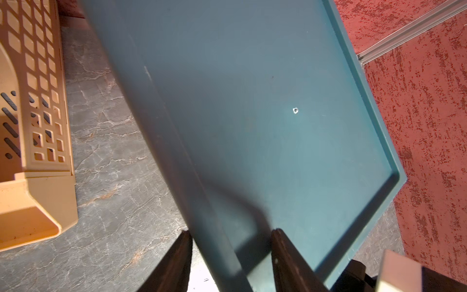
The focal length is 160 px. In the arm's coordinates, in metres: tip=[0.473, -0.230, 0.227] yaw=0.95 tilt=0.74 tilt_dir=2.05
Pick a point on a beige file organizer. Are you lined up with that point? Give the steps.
Beige file organizer: at (38, 198)
Spot straight below the gripper: (232, 237)
Offset right in the picture ≈ -0.152 m
Offset up in the picture ≈ 0.013 m
Picture right, in the arm's axes = (cos(yaw), sin(yaw)) = (cos(0.95), sin(0.95)) = (0.582, 0.813)
Picture up, in the arm's axes = (-sin(yaw), cos(yaw)) = (-0.813, 0.582)
Move = offset right × picture right + offset up × picture up = -0.152 × (0.582, 0.813) + 0.013 × (-0.813, 0.582) = (-0.099, -0.116) m
Target = tip + move = (0.473, -0.230) + (-0.099, -0.116) = (0.374, -0.346) m
Length of the move = √((-0.099)² + (-0.116)²) = 0.153 m
Lined up (within 0.02 m)? 0.153 ≥ 0.02, so no
